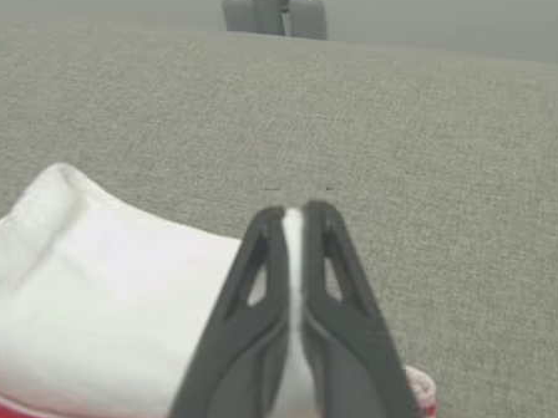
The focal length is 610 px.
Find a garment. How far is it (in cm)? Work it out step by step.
Pixel: (56, 305)
Endpoints: (7, 406), (103, 189)
Size in the image = √((103 − 7)² + (406 − 189)²) = 237 px
Actual size ≈ 5.6 cm
Distance = focal length × actual size ÷ size in the image = 610 × 5.6 ÷ 237 = 14.4 cm
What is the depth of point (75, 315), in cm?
13.5
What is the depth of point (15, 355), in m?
0.135
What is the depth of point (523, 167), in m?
0.257
